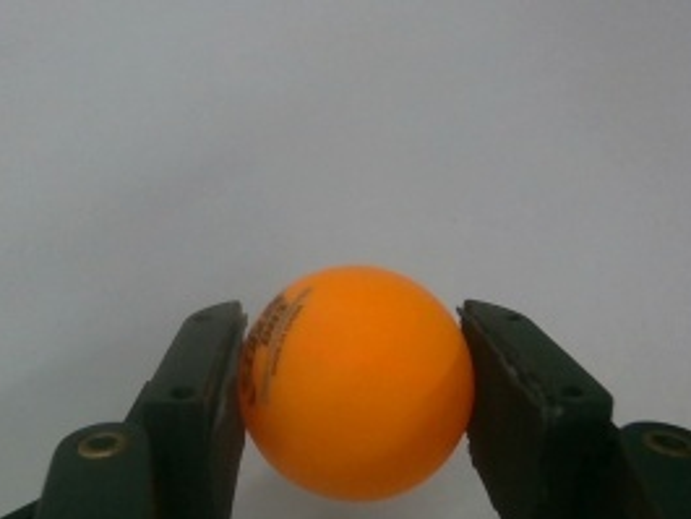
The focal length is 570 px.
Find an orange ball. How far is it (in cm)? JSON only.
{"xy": [355, 371], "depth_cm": 7.0}
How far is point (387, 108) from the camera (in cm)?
21.8
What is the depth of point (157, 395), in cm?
7.2
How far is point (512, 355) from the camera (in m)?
0.077
